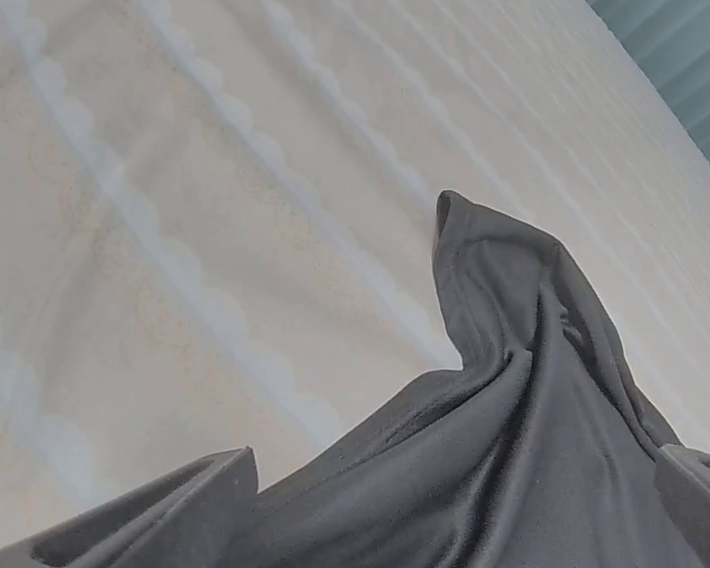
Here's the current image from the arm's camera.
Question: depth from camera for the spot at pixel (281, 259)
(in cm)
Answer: Around 20.5 cm.

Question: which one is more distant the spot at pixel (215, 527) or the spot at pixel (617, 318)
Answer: The spot at pixel (617, 318).

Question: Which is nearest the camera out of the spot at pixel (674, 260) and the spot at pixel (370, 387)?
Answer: The spot at pixel (370, 387).

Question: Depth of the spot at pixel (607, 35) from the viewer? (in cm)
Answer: Around 87.6 cm.

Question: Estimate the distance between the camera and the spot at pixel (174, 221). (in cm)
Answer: Around 18.7 cm.

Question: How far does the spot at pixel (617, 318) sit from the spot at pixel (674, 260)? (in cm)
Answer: Around 22.6 cm.

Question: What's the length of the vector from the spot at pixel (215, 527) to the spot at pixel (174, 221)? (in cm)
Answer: Around 13.4 cm.

